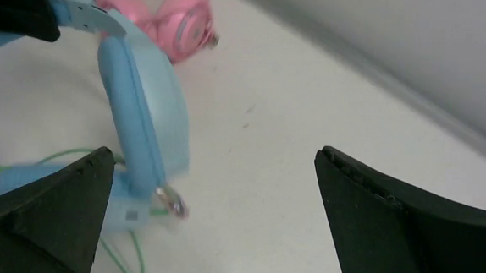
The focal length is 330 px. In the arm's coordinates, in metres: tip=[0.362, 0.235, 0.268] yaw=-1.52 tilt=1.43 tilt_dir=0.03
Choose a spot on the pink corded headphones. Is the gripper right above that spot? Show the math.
Pink corded headphones: pixel (179, 27)
Where the gripper would land: (187, 258)
Error right in the image ≈ -0.026 m
Error up in the image ≈ 0.269 m
Image right, in the arm's axes = (cos(yaw), sin(yaw)) = (cos(-1.52), sin(-1.52)) = (0.051, -0.999)
Image up, in the arm's axes = (-sin(yaw), cos(yaw)) = (0.999, 0.051)
Move = error right · image right + error up · image up = -0.026 · (0.051, -0.999) + 0.269 · (0.999, 0.051) = (0.267, 0.040) m
Target = tip + move = (0.362, 0.235) + (0.267, 0.040) = (0.629, 0.275) m
Length of the move = √(0.267² + 0.040²) = 0.270 m
Lined up (within 0.02 m)? 0.270 ≥ 0.02, so no
